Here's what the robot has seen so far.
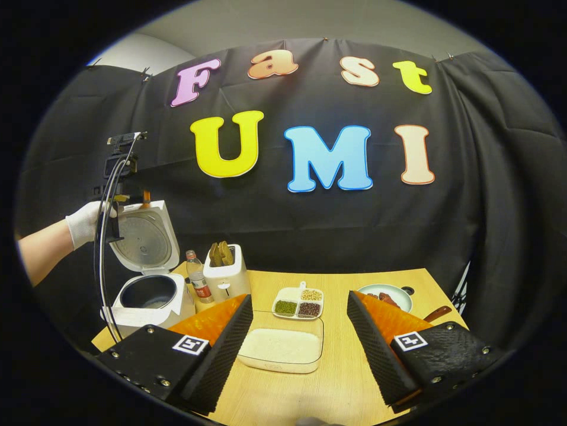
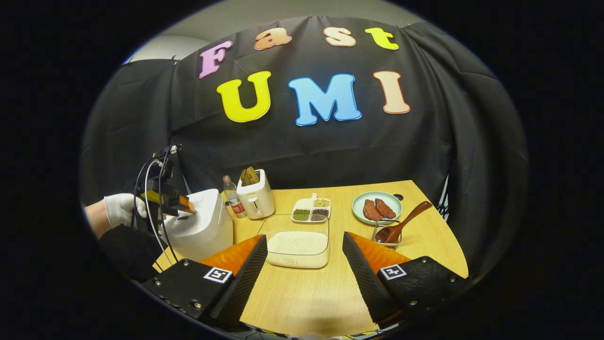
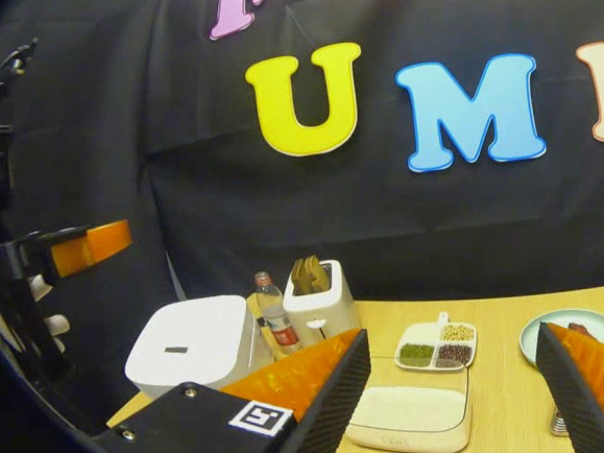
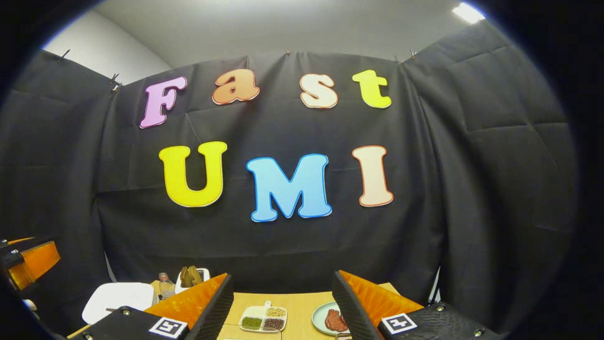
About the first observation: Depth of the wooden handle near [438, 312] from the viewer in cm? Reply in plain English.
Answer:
Approximately 22.2 cm.
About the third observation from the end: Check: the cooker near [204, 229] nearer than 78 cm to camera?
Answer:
Yep
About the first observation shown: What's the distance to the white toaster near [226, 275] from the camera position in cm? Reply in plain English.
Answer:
48.7 cm, roughly.
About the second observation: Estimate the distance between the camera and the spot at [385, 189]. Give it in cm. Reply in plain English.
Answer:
Estimated at 64.9 cm.
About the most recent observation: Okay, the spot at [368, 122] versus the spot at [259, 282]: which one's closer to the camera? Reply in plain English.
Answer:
The spot at [259, 282] is nearer.
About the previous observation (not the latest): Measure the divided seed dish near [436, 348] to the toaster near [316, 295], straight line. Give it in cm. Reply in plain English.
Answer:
Roughly 25.3 cm.
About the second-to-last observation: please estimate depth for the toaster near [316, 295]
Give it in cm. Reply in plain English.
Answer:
Approximately 63.0 cm.
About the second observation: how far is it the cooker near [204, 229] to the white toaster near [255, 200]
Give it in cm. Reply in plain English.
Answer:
Estimated: 23.6 cm.
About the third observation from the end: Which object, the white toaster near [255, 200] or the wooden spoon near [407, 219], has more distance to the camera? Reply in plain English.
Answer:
I think the white toaster.
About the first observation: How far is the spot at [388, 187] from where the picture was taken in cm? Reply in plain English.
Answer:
Looks like 67.9 cm.
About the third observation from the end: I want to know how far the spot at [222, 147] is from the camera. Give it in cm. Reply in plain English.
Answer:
Somewhere near 79.9 cm.
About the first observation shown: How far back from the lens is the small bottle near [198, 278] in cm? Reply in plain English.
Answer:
Somewhere near 51.7 cm.
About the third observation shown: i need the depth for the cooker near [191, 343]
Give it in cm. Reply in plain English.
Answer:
Looks like 55.2 cm.
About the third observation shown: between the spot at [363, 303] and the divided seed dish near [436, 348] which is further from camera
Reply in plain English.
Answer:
I think the spot at [363, 303].
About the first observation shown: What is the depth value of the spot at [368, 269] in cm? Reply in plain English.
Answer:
Roughly 75.4 cm.
